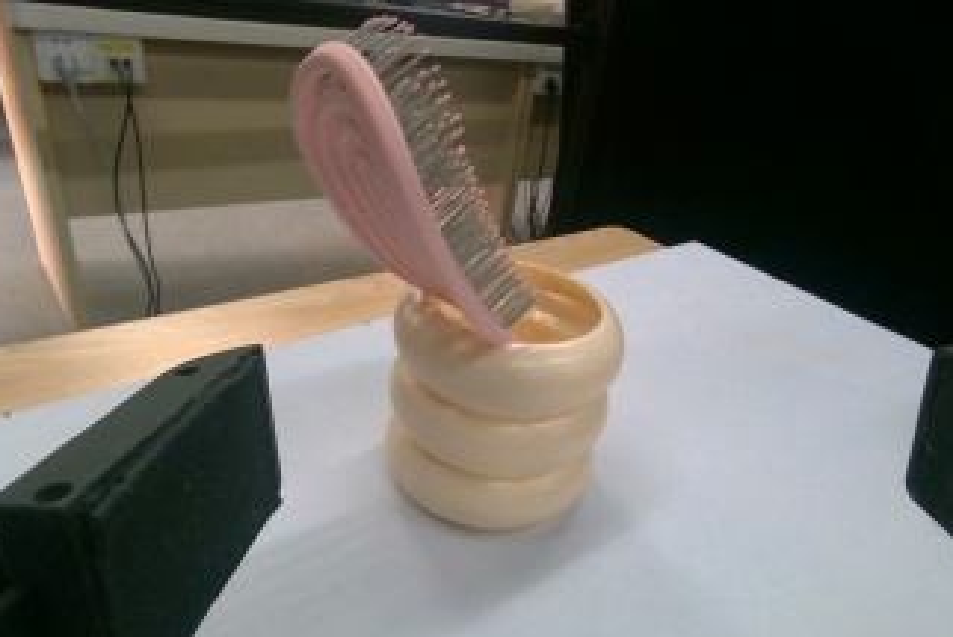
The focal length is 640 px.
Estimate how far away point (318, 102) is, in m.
0.196
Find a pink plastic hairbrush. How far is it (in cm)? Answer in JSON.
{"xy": [377, 128], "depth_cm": 17.4}
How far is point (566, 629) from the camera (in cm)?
26.4
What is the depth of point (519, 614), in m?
0.266
